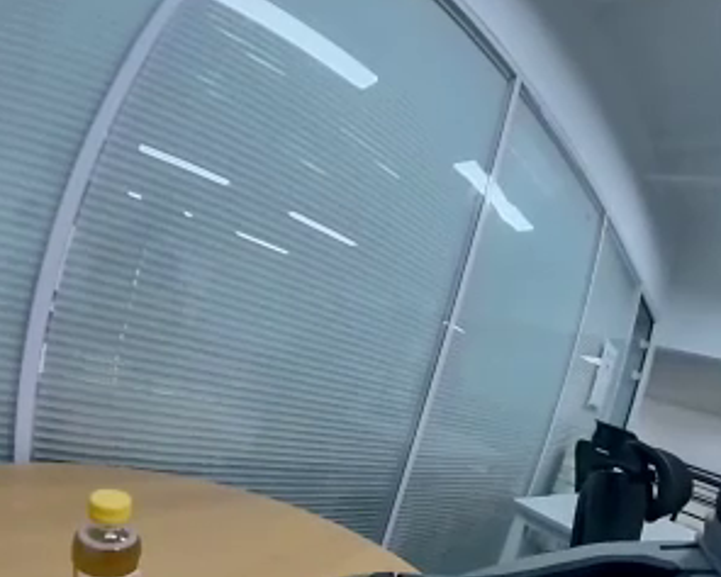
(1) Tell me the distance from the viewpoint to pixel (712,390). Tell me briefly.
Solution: The z-distance from the camera to pixel (712,390) is 279.0 cm.
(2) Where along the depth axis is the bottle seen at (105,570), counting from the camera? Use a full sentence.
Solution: As far as I can tell, the bottle seen at (105,570) is 24.0 cm from the camera.
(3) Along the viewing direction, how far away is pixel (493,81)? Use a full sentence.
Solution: In this image, the depth of pixel (493,81) is roughly 136.2 cm.
